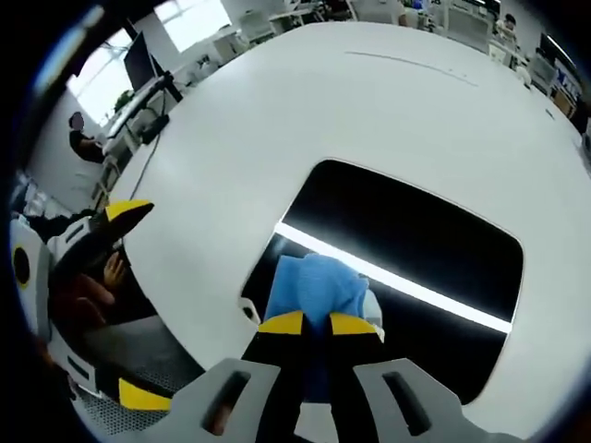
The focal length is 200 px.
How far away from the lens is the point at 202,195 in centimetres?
20.9

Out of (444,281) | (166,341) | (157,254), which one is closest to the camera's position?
(444,281)

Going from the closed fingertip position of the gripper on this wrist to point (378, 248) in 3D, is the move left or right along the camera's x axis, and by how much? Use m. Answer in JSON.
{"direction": "right", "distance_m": 0.042}

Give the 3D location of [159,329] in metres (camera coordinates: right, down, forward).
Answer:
(-0.164, 0.116, 0.146)

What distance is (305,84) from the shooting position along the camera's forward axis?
0.861 feet

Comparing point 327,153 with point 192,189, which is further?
point 192,189

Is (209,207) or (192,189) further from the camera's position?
(192,189)

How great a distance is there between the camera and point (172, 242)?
194 mm

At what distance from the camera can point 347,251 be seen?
14.2 centimetres

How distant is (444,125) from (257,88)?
326 millimetres

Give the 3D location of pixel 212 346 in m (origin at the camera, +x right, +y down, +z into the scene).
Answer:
(-0.086, 0.111, 0.137)

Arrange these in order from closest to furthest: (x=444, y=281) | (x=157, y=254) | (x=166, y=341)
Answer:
(x=444, y=281), (x=166, y=341), (x=157, y=254)

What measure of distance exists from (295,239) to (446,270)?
12.3cm

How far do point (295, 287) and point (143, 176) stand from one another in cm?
39.6

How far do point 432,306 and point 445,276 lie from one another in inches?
0.99

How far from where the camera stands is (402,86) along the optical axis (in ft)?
0.718

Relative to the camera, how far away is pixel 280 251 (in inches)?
6.07

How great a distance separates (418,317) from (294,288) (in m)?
0.092

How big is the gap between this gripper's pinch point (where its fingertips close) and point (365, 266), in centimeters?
4.1

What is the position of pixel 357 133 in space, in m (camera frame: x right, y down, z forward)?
(0.056, -0.102, 0.192)

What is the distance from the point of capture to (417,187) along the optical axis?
0.148 meters

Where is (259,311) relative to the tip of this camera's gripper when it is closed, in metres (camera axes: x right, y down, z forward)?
(-0.048, 0.012, 0.011)

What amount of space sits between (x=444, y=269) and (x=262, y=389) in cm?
14.1

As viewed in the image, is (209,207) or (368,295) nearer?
(368,295)

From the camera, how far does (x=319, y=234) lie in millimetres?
152

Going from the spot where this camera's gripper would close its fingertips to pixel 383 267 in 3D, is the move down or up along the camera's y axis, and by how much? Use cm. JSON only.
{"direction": "up", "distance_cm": 2.5}

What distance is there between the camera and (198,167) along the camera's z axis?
23.4cm
